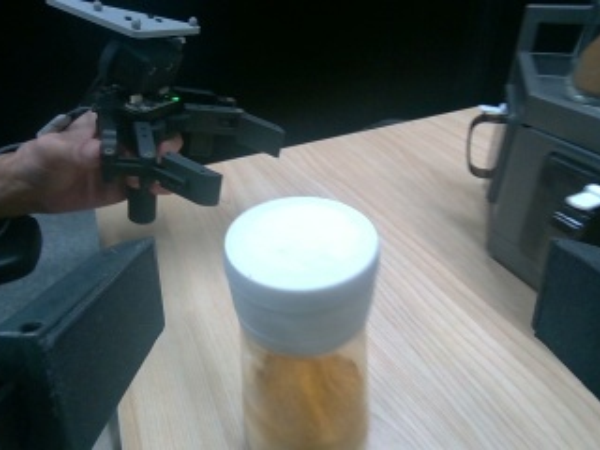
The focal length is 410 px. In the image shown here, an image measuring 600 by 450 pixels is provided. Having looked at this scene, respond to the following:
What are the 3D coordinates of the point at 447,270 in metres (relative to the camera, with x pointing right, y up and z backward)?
(0.129, -0.040, -0.354)

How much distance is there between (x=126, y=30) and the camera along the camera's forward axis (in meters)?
0.300

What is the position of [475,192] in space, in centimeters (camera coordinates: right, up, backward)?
(20.2, 3.8, -46.4)

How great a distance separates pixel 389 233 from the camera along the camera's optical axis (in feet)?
1.343

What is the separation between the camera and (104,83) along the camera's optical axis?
322 mm

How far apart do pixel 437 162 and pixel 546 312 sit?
0.476m

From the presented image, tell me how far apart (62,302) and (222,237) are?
1.187 ft

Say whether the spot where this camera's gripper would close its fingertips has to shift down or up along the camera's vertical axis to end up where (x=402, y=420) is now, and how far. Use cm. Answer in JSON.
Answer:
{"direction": "down", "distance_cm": 11.1}

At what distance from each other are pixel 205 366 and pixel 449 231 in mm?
261

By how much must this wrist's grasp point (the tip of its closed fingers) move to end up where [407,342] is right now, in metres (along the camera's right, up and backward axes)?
(0.066, -0.078, -0.179)

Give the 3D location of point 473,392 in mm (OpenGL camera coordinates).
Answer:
(110, -106, -254)

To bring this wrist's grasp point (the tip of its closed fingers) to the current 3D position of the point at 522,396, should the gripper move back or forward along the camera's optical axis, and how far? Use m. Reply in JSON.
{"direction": "forward", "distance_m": 0.137}

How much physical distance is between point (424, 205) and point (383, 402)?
0.249 meters

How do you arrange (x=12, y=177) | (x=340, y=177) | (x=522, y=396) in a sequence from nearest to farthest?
(x=522, y=396), (x=12, y=177), (x=340, y=177)

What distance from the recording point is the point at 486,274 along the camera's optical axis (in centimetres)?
34.7

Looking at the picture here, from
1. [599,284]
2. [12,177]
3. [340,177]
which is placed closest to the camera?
[599,284]

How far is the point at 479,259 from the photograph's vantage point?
14.31 inches

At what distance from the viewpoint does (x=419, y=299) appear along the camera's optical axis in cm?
32.9

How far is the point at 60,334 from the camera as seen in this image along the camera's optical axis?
0.061m

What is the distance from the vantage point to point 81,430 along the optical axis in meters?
0.065

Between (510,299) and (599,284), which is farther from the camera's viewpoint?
(510,299)

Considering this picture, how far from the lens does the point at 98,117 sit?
31.1cm

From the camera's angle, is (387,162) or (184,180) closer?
(184,180)

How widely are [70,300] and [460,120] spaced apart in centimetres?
68.7

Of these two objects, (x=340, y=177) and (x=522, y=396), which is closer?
(x=522, y=396)

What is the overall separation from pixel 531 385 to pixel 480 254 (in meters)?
0.139

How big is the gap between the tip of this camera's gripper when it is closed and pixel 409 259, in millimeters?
275
